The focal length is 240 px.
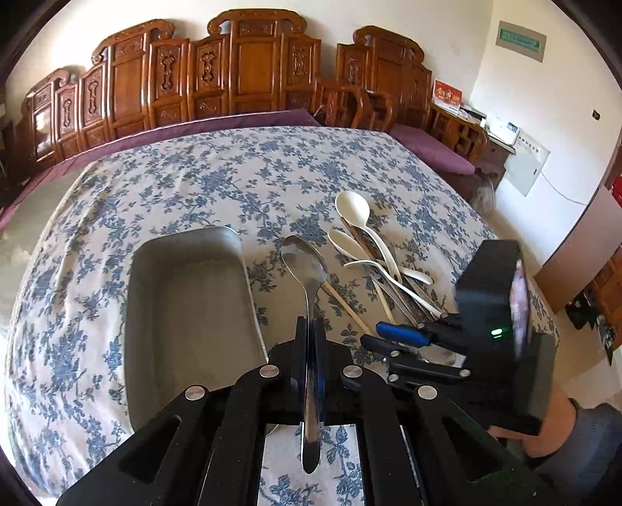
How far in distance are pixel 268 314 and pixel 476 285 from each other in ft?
0.662

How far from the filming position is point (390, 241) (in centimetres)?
34.7

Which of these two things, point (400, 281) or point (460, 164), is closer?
point (400, 281)

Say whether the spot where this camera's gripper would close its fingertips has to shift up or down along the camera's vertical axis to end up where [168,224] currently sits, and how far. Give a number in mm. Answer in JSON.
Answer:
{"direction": "up", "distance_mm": 96}

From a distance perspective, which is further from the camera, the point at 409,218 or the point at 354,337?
the point at 409,218

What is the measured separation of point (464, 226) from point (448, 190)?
14.5 centimetres

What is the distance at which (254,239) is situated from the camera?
0.313 m

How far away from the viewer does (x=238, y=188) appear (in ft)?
1.265

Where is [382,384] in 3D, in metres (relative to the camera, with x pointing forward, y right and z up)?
(0.071, 0.024, -0.041)

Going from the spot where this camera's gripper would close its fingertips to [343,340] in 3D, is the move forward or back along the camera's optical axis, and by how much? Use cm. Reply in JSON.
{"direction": "forward", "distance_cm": 10.7}

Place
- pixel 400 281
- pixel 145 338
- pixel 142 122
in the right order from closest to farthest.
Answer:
1. pixel 145 338
2. pixel 400 281
3. pixel 142 122

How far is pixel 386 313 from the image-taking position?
265 millimetres

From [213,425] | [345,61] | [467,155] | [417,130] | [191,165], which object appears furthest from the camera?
[417,130]

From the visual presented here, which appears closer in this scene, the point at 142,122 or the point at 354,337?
the point at 354,337

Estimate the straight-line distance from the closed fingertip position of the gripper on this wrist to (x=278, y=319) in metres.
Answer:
0.121

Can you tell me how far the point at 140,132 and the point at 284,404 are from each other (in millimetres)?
1390

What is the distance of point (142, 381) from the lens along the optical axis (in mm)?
150

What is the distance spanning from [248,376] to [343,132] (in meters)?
0.738

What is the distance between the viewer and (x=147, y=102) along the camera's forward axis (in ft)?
2.665

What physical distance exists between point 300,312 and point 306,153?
39.5cm

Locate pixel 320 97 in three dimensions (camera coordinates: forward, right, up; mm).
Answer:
(1024, 51, 869)

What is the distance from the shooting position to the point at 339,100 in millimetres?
835

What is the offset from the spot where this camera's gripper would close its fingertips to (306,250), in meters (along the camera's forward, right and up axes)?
(0.026, -0.003, 0.044)

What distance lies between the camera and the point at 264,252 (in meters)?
0.301

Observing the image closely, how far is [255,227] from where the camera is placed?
328 millimetres

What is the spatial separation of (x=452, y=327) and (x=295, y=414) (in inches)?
7.09

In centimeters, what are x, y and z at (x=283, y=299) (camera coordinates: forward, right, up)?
(26.1, -3.0, -3.8)
